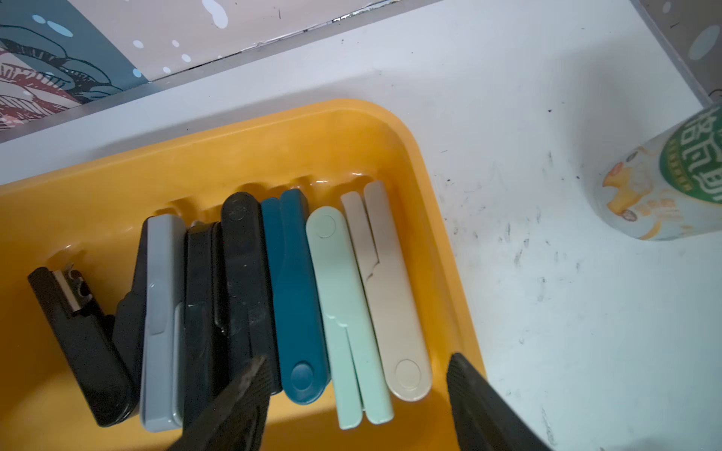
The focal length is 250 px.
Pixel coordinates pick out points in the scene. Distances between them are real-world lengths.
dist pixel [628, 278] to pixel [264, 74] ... 36.6 centimetres.
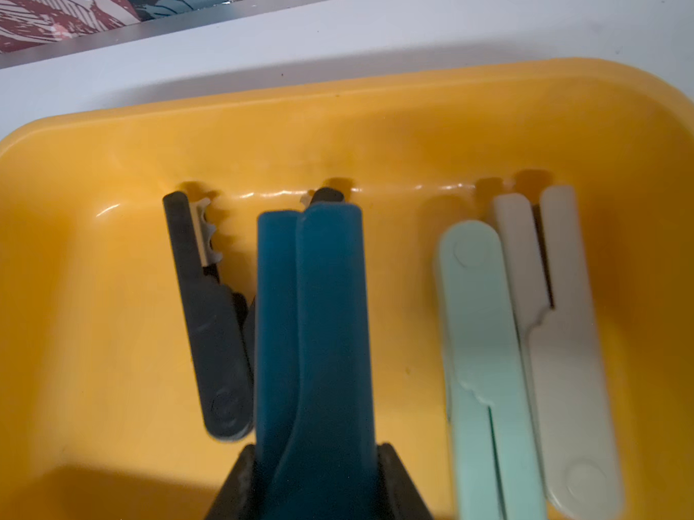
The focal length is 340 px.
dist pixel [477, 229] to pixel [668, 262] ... 7.3 centimetres.
